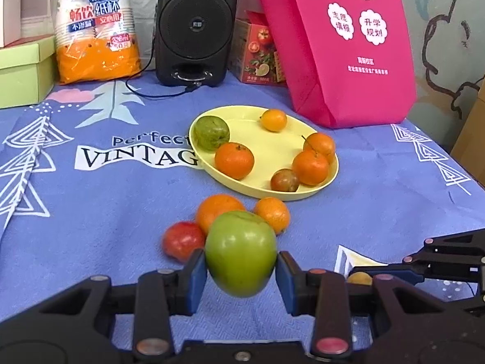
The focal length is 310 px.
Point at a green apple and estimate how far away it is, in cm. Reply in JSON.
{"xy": [240, 252], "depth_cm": 13.5}
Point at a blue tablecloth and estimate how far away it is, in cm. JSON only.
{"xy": [45, 240], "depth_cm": 21.0}
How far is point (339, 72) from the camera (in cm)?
44.8
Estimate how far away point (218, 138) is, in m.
0.339
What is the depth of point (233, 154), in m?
0.312
